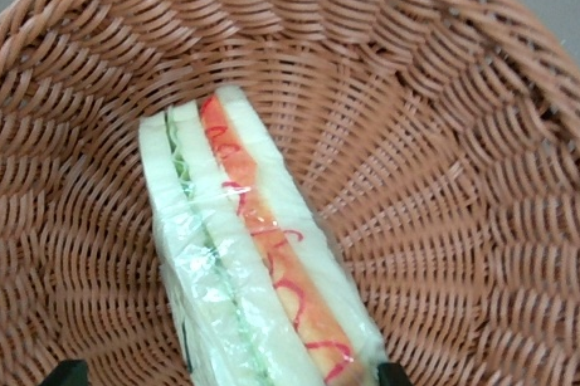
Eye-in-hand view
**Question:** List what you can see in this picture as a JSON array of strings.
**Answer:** ["wrapped sandwich", "wicker basket", "dark gripper tips"]

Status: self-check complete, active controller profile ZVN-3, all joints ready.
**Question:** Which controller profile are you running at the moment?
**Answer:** The active controller profile is ZVN-3.

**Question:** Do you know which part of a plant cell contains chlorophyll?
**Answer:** The chloroplasts

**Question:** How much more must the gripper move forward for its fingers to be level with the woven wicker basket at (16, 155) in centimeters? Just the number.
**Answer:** 5.9

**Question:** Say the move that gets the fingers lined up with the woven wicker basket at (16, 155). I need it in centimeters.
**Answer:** 9.7 left / 6.9 up

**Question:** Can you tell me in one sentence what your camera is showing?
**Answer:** A sandwich in clear plastic wrap is lying inside a round brown wicker basket, with the dark tips of my gripper at the bottom edge.

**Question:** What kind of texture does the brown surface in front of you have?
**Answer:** A woven, ribbed texture

